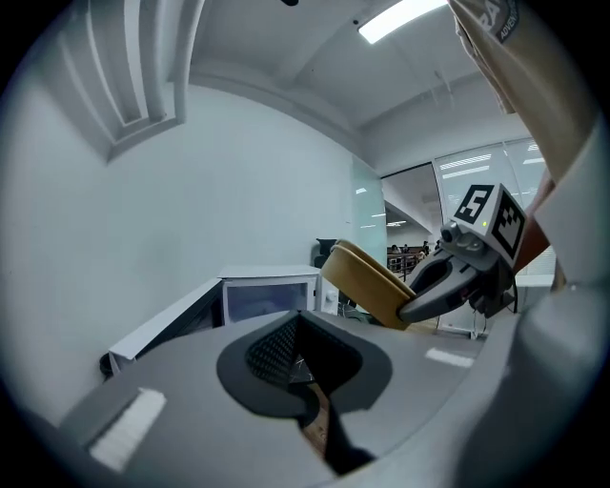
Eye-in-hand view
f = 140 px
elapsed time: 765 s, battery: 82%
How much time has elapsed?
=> 765 s
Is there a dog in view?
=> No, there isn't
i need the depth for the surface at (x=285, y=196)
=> 1243 millimetres.
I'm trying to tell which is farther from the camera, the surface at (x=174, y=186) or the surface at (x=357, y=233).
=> The surface at (x=357, y=233).
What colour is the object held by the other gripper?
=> Yellowish brown
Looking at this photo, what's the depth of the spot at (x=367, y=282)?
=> 162 millimetres.
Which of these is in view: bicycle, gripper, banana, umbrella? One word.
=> Gripper
